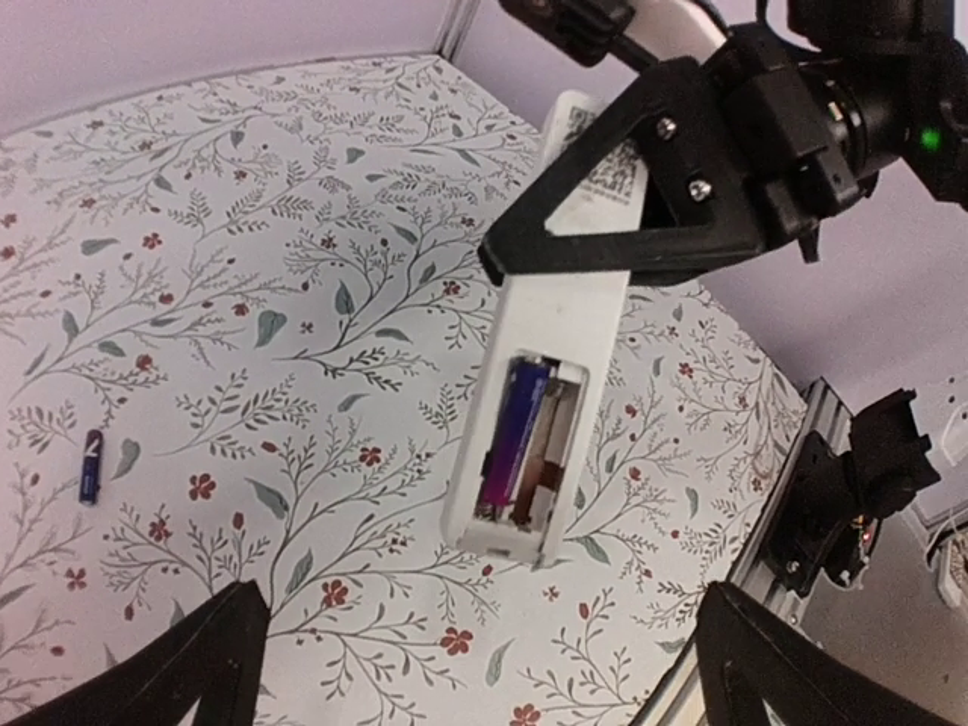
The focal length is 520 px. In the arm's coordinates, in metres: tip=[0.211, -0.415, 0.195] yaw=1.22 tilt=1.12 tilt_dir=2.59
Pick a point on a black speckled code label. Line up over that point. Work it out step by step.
Black speckled code label: pixel (601, 165)
Where the gripper would land: (341, 659)
Error right in the image ≈ 0.025 m
Error up in the image ≈ 0.122 m
Image right, in the arm's axes = (cos(yaw), sin(yaw)) = (cos(1.22), sin(1.22)) = (0.344, 0.939)
Image up, in the arm's axes = (-sin(yaw), cos(yaw)) = (-0.939, 0.344)
Move = error right × image right + error up × image up = 0.025 × (0.344, 0.939) + 0.122 × (-0.939, 0.344) = (-0.106, 0.065) m
Goal = tip + move = (0.211, -0.415) + (-0.106, 0.065) = (0.105, -0.350) m
Distance to move = √((-0.106)² + 0.065²) = 0.124 m
Lined up before the move (within 0.02 m)? 0.124 ≥ 0.02, so no
